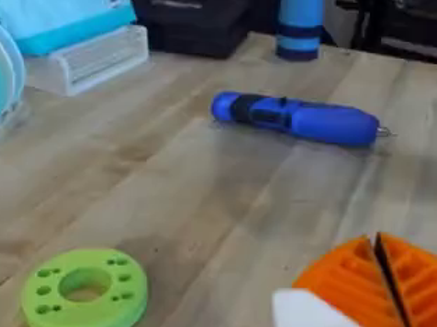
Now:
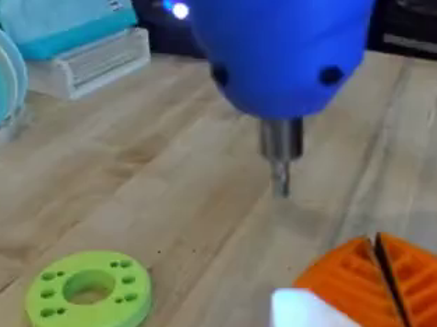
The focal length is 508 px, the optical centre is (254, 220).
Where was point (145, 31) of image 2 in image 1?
[144, 29]
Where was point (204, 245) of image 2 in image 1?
[201, 243]
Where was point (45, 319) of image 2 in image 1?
[40, 316]
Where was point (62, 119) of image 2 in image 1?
[59, 115]
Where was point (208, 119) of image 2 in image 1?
[205, 118]
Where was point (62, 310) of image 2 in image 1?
[57, 308]
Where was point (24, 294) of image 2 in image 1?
[19, 290]
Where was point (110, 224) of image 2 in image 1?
[107, 221]
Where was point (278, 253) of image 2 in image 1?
[275, 253]
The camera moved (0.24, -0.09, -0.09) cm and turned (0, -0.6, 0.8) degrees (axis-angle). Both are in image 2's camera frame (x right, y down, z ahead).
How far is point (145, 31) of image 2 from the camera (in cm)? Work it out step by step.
Same point in image 1: (144, 29)
Lens distortion: small
With the camera's turn undone = (144, 29) rotated by (0, 0.6, -0.8) degrees = (147, 31)
Shift in x = 147 - 145 = 2 px, too small to triangulate
Depth: about 80.8 cm
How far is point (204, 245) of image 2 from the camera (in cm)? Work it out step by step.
Same point in image 1: (201, 243)
Lens distortion: small
With the camera's turn undone = (201, 243) rotated by (0, 0.6, -0.8) degrees = (207, 244)
Shift in x = 207 - 204 = 3 px, too small to triangulate
Depth: about 45.8 cm
